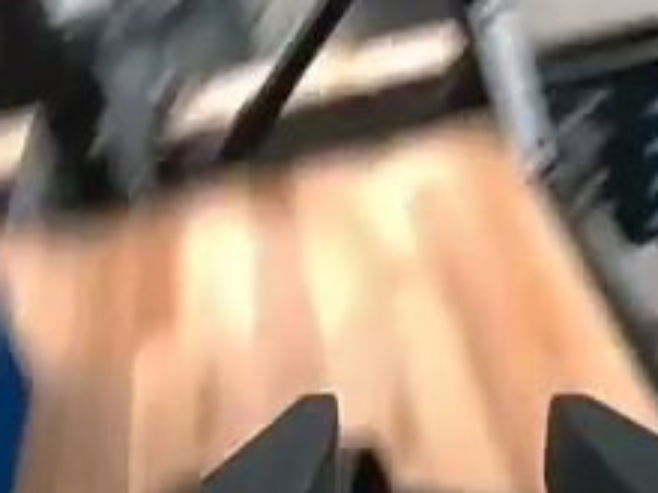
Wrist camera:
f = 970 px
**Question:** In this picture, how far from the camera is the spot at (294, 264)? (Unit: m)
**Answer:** The spot at (294, 264) sits about 0.75 metres away.

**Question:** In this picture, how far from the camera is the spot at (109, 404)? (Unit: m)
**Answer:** The spot at (109, 404) sits about 0.66 metres away.

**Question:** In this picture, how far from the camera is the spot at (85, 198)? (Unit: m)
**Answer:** The spot at (85, 198) sits about 0.87 metres away.

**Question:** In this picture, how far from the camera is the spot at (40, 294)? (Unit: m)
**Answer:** The spot at (40, 294) sits about 0.78 metres away.

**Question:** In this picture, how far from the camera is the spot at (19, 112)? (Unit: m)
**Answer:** The spot at (19, 112) sits about 0.81 metres away.

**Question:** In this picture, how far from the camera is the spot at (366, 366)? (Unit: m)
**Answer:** The spot at (366, 366) sits about 0.64 metres away.

